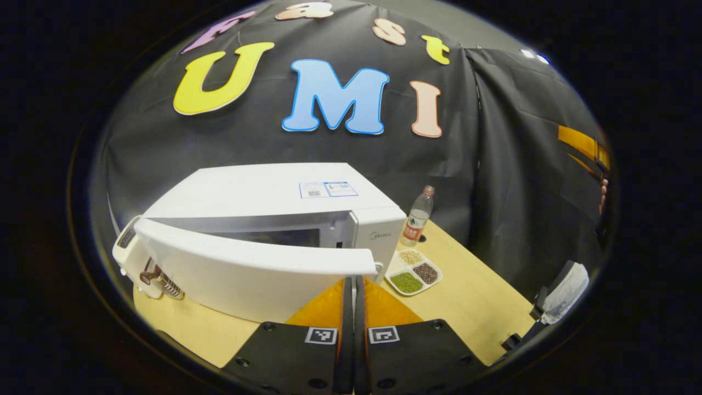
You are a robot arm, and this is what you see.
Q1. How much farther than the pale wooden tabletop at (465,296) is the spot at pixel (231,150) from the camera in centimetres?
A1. Estimated 8.5 cm.

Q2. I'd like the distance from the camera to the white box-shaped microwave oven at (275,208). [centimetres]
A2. The depth is 21.4 cm.

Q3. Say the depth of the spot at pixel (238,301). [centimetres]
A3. Its depth is about 14.6 cm.

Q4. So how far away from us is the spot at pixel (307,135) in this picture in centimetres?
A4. I'd estimate 53.4 cm.

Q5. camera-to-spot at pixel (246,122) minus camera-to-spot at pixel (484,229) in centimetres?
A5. That's about -32.6 cm.

